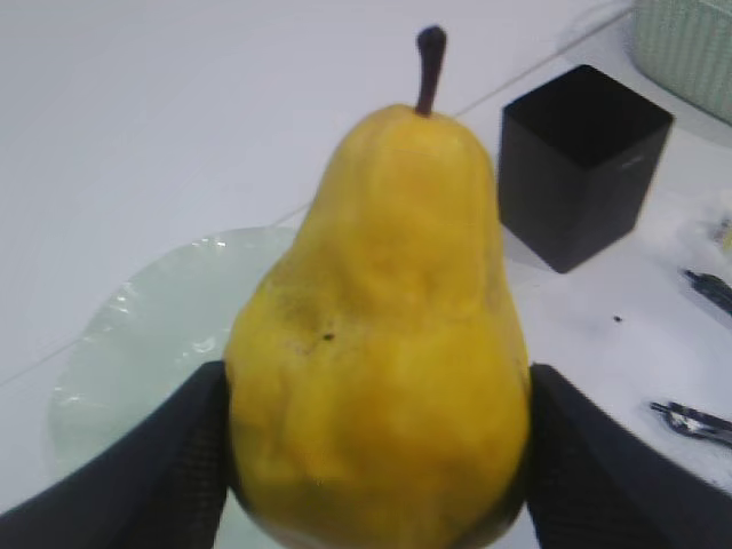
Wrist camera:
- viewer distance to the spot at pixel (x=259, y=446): 94 mm
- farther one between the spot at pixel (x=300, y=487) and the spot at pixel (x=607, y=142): The spot at pixel (x=607, y=142)
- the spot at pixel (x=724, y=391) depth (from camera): 335 mm
